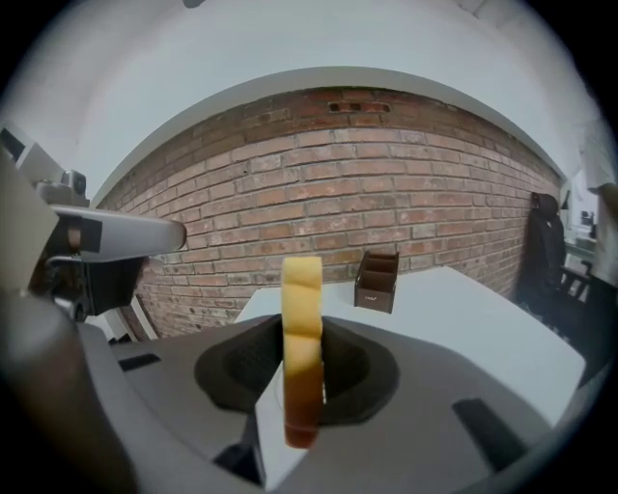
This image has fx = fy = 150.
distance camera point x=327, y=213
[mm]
467 mm

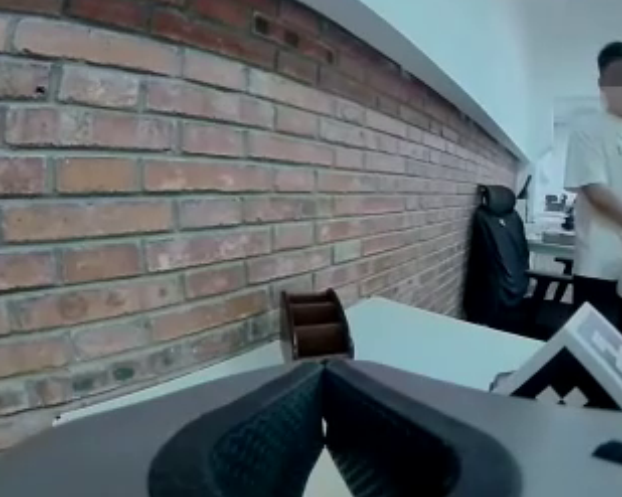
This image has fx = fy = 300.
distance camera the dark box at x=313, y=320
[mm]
530 mm

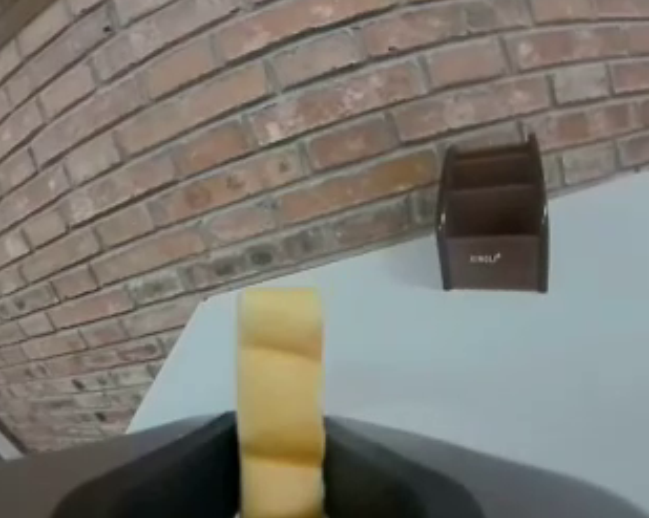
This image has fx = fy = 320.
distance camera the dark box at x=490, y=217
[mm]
289 mm

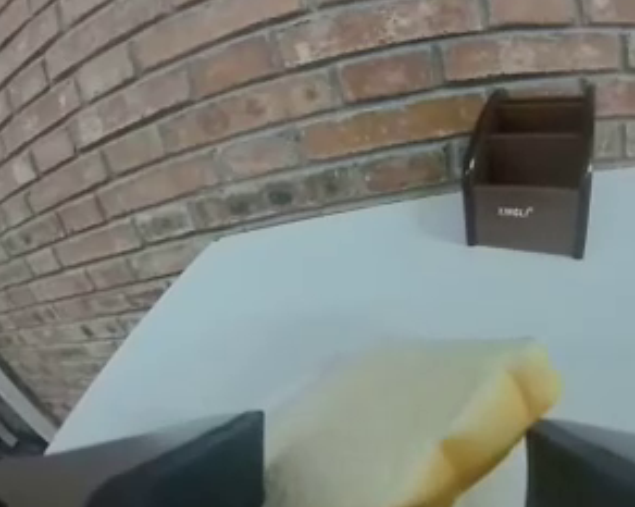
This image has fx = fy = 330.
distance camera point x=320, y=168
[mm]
418 mm

